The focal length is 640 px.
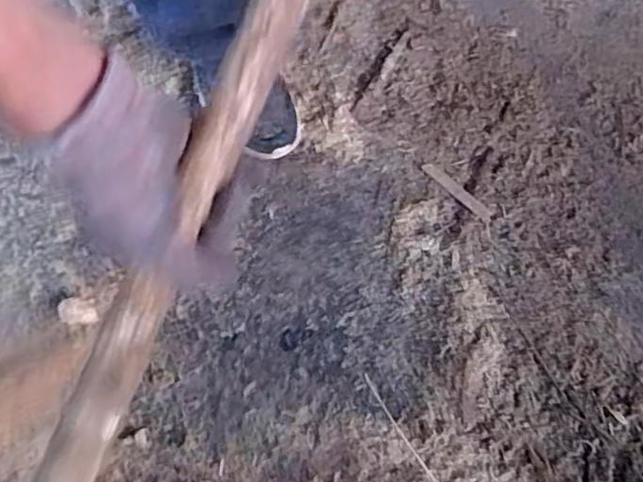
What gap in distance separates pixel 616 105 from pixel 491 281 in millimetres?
282

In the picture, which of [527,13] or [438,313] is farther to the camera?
[527,13]

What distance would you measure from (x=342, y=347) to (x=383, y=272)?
0.10 meters

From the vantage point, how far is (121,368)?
15.34 inches

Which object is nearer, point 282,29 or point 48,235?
point 282,29

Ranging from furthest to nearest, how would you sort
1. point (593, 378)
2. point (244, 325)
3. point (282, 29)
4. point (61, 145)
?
point (244, 325) > point (593, 378) > point (282, 29) > point (61, 145)

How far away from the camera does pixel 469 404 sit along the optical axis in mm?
718

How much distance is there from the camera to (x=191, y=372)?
30.60 inches

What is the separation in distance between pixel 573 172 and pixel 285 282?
384mm

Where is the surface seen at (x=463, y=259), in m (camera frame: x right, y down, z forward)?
(0.174, 0.023, 0.768)

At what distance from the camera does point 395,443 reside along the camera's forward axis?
712 millimetres

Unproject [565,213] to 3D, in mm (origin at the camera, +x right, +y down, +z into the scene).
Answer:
(302, -35, 769)

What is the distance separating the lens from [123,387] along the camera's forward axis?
39.0cm

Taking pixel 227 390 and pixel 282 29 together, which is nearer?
pixel 282 29

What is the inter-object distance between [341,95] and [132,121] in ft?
1.69

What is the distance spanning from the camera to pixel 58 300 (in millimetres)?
810

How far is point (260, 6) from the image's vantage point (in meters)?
0.39

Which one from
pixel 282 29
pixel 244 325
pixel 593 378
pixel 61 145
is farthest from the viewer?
pixel 244 325

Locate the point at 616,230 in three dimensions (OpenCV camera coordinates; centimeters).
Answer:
(36.0, -1.3, 75.6)

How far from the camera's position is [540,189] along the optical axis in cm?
77.7

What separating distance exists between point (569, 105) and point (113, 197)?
0.65 m

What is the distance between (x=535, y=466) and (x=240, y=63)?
54.9cm

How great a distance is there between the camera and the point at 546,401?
2.341 ft
